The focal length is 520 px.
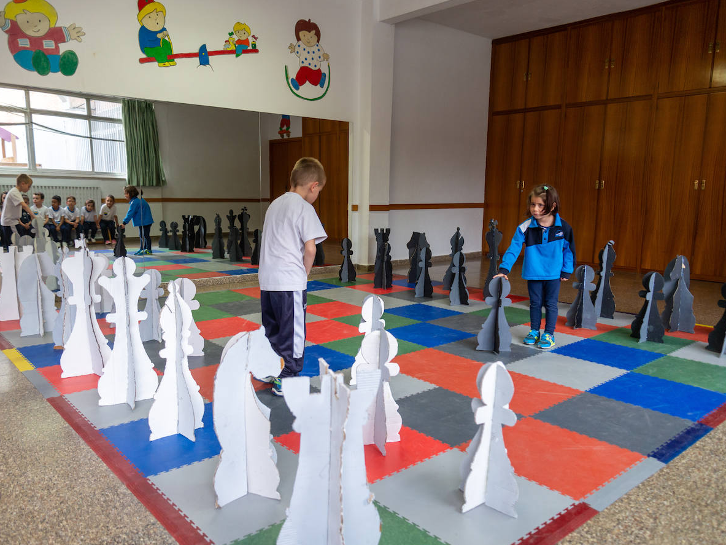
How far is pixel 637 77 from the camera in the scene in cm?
855

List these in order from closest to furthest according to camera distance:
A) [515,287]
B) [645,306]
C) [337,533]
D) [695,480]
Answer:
[337,533], [695,480], [645,306], [515,287]

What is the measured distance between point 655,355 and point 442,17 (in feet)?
22.6

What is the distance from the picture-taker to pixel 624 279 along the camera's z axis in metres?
8.20

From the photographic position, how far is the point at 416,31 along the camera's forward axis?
8.96 meters

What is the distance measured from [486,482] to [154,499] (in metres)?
1.37

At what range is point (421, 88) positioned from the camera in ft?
30.4

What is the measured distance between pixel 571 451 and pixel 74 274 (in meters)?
3.10

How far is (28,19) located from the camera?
510cm

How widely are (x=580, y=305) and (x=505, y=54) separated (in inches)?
267

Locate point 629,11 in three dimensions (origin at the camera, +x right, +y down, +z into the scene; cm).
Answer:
(424, -416, 848)

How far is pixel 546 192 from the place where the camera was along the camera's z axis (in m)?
4.15

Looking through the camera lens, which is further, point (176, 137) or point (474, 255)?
point (474, 255)

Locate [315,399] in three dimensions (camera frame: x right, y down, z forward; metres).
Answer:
(-0.15, 0.40, 1.64)

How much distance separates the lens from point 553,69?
9480mm

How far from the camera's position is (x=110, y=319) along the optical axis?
2.83m

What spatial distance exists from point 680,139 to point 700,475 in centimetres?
731

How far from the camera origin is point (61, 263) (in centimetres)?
328

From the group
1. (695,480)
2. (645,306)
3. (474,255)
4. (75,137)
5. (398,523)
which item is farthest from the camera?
(474,255)

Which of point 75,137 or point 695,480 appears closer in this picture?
point 695,480

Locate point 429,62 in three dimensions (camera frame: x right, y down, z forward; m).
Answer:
(1.18, -3.74, 9.31)

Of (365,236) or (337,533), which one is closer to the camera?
(337,533)

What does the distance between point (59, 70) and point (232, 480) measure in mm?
5209
